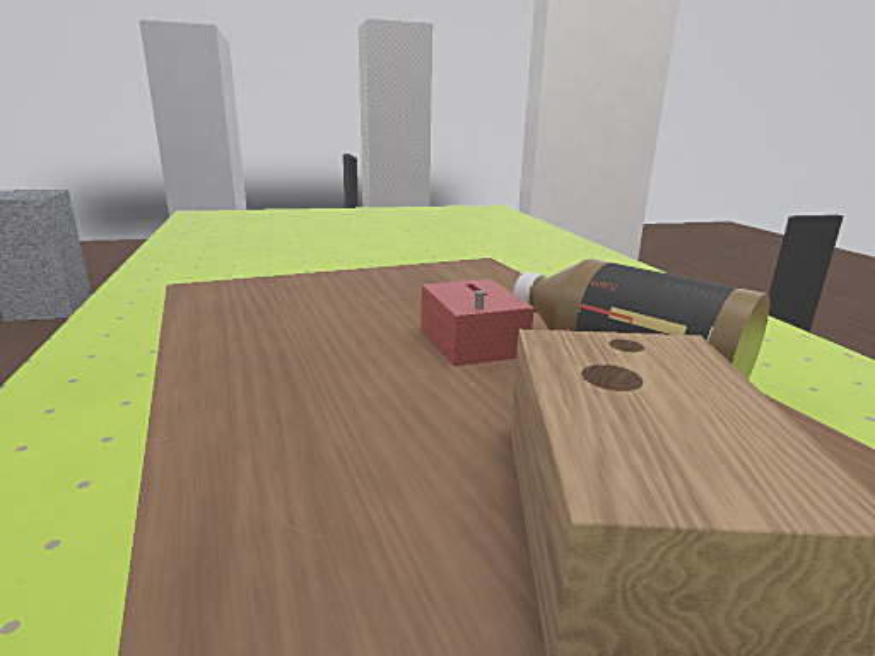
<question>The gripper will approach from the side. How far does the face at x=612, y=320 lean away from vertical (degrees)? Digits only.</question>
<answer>13</answer>
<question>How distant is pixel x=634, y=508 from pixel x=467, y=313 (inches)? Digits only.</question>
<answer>8.8</answer>
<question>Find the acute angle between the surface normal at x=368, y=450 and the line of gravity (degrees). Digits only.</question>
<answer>0</answer>
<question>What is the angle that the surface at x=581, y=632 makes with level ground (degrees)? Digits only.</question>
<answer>90</answer>
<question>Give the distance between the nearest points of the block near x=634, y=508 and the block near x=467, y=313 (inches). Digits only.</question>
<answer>3.3</answer>
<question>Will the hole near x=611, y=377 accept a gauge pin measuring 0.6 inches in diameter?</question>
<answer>Yes.</answer>
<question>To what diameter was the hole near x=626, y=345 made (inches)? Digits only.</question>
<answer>0.6</answer>
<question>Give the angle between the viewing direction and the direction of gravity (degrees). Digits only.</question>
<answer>69</answer>
